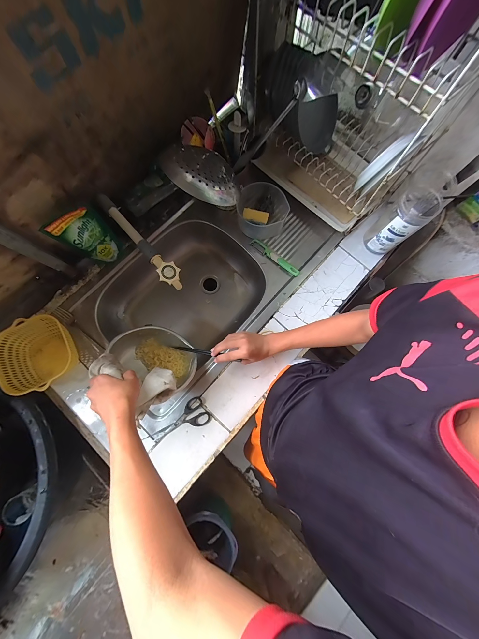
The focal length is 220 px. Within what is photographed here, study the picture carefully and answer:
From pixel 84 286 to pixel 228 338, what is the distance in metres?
0.464

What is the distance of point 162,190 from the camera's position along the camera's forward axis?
2.052 feet

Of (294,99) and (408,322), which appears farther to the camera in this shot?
(294,99)

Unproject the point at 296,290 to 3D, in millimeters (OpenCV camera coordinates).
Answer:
(165, -83, 625)

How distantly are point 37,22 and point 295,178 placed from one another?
0.583m

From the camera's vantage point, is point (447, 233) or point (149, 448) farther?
point (447, 233)

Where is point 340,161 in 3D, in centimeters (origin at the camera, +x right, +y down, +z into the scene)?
(32.2, -50.6, 69.6)

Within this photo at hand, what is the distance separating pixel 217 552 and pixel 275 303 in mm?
1201

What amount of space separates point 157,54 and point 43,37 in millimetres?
244

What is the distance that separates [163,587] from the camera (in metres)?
0.168

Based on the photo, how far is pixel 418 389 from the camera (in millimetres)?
186

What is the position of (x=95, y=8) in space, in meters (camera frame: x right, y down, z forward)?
(-0.231, -0.496, 0.347)

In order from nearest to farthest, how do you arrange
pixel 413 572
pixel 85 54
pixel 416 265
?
pixel 413 572, pixel 85 54, pixel 416 265

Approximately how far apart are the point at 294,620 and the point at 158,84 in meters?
0.874

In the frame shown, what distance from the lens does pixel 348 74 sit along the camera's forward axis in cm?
41.4

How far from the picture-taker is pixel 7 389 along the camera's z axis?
511 millimetres

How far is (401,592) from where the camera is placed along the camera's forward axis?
0.405ft

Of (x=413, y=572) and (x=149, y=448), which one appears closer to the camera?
(x=413, y=572)

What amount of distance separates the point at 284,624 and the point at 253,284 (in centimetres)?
64.9

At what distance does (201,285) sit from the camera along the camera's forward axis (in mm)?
748

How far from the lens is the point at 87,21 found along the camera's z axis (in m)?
0.349

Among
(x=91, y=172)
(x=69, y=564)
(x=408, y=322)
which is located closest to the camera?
(x=408, y=322)

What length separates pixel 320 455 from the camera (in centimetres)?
24.1
